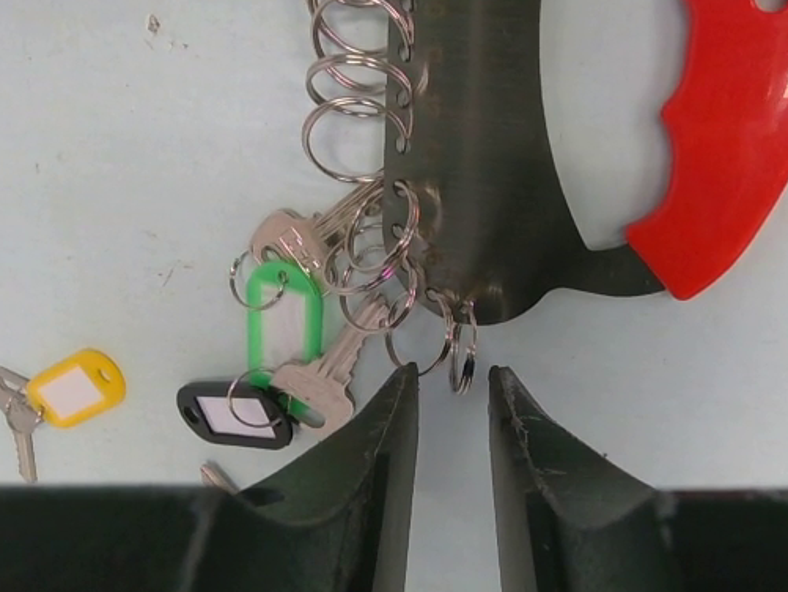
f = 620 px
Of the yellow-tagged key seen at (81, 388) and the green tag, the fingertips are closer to the green tag.
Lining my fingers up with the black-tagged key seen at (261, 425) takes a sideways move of 5.6 cm to the left.
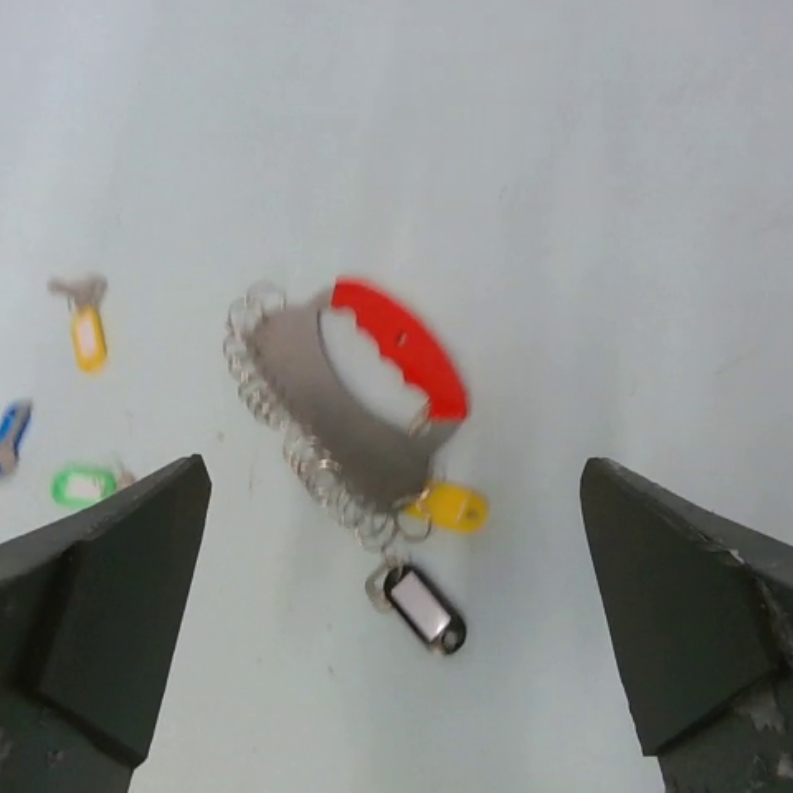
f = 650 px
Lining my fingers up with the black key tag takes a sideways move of 0.6 cm to the right.
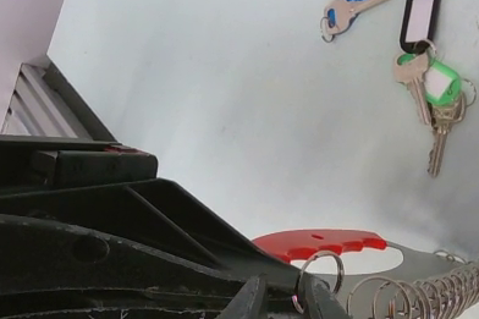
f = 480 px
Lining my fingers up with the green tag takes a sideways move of 9.5 cm to the right.
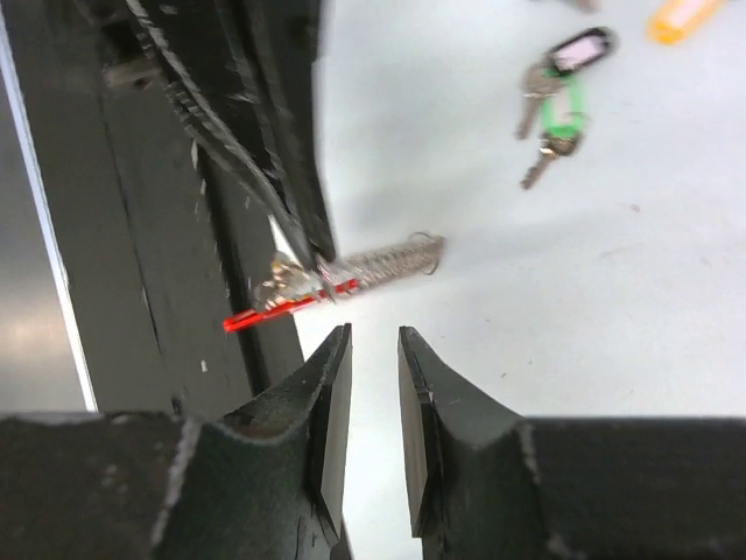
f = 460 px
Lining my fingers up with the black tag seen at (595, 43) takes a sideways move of 14.6 cm to the right.
